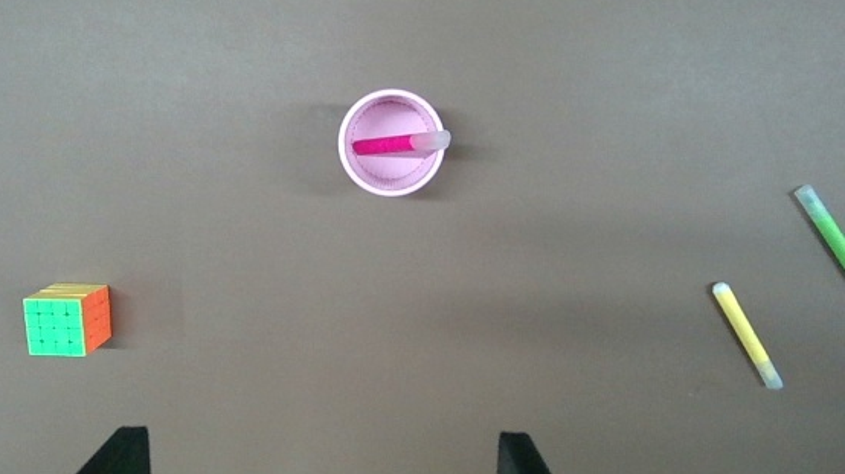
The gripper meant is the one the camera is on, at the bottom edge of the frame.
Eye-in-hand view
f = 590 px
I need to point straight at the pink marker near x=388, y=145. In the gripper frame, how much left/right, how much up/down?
3.4 cm to the right, 11.5 cm up.
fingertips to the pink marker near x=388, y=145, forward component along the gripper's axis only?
39.0 cm.
